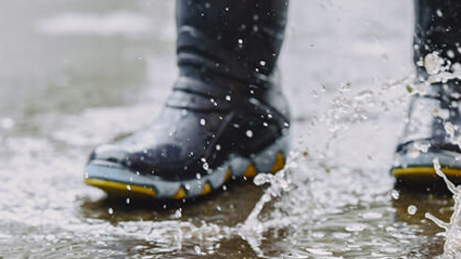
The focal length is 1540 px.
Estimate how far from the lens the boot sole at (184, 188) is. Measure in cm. 129
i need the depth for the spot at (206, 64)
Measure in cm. 134
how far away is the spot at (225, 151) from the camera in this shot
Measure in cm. 135
